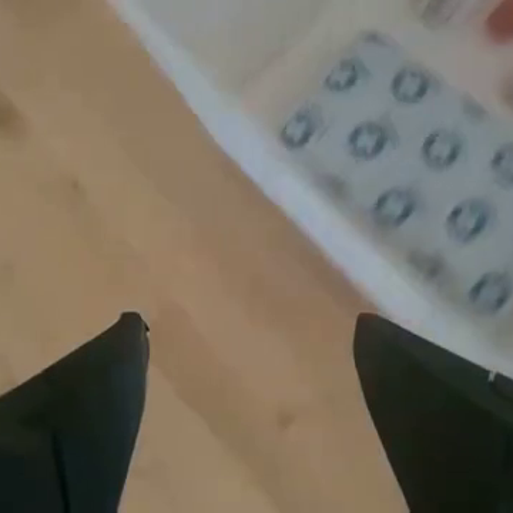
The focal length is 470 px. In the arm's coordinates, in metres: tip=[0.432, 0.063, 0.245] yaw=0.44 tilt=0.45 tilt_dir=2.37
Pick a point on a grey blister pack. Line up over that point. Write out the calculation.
Grey blister pack: at (431, 170)
Spot straight below the gripper: (284, 298)
Offset right in the image ≈ 0.095 m
Offset up in the image ≈ 0.085 m
Image right, in the arm's axes = (cos(yaw), sin(yaw)) = (cos(0.44), sin(0.44)) = (0.905, 0.426)
Image up, in the arm's axes = (-sin(yaw), cos(yaw)) = (-0.426, 0.905)
Move = offset right × image right + offset up × image up = 0.095 × (0.905, 0.426) + 0.085 × (-0.426, 0.905) = (0.050, 0.117) m
Goal = tip + move = (0.432, 0.063) + (0.050, 0.117) = (0.482, 0.180) m
Length of the move = √(0.050² + 0.117²) = 0.127 m
Lined up before the move (within 0.02 m)? 0.127 ≥ 0.02, so no
